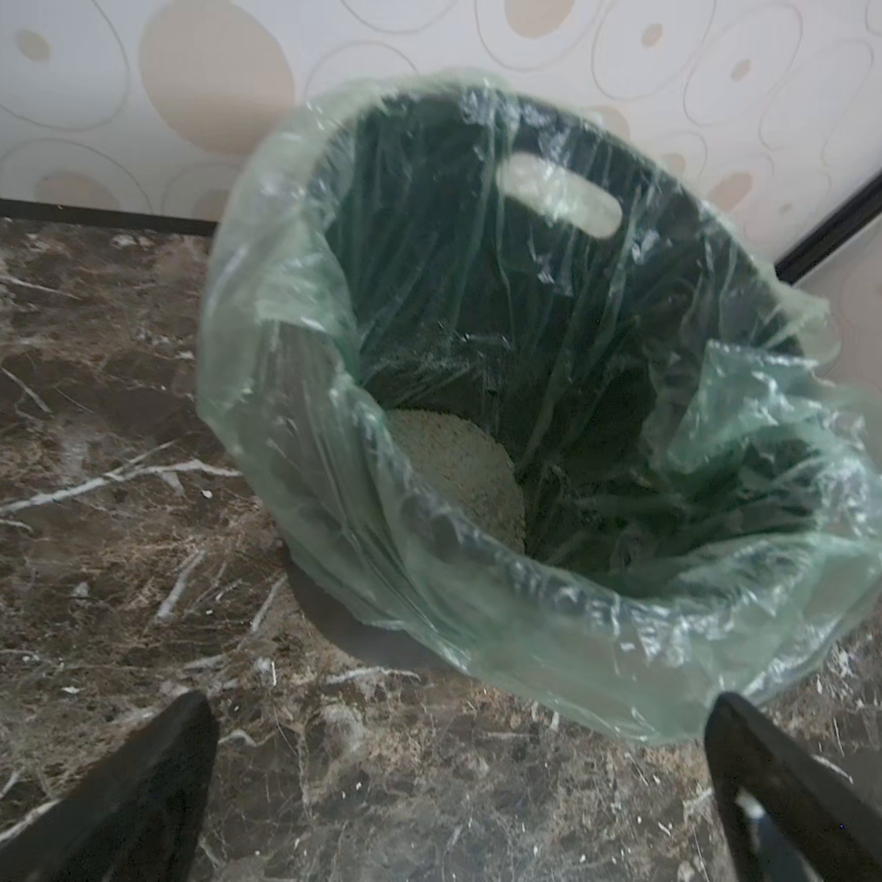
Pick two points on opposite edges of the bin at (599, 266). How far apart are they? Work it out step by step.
Real size ≈ 22.6 cm
Edge pixels: (246, 167), (822, 660)
Size in pixels = √((822 - 246)² + (660 - 167)²) = 758 px
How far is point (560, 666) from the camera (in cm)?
12.1
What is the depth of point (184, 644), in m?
0.293
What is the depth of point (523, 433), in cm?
36.0
